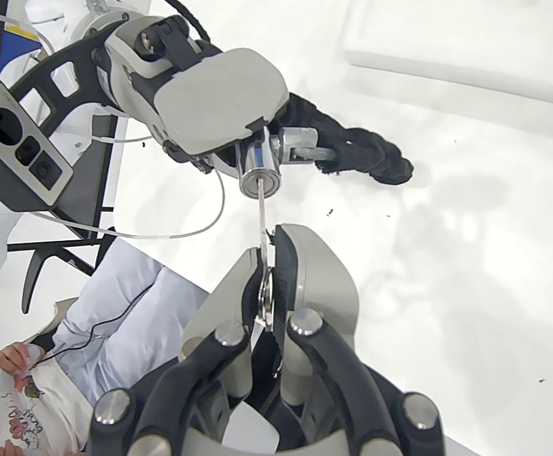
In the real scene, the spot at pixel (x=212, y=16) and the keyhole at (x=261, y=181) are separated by 51.8 centimeters, point to point.
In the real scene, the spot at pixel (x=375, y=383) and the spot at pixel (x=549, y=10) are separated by 41.4 centimeters, point to point.
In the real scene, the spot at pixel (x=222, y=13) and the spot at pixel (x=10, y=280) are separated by 290.8 centimeters, point to point.
